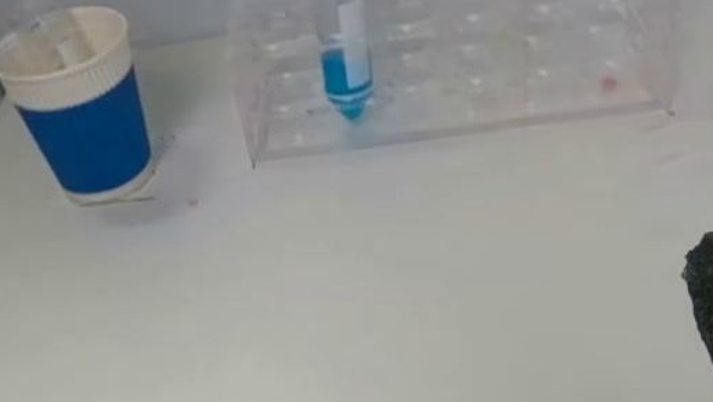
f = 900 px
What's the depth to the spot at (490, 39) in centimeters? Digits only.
56

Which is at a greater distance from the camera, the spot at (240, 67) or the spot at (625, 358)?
spot at (240, 67)

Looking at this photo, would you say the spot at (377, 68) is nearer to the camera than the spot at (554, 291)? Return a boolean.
False

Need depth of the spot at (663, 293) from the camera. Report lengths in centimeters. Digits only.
41

